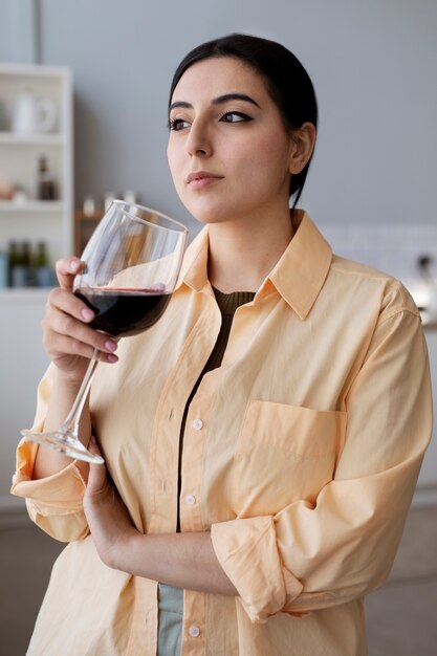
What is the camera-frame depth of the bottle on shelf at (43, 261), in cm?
424.2
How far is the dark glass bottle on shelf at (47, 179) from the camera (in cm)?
433.2
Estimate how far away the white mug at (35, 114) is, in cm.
425.8
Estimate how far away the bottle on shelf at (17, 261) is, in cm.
424.6
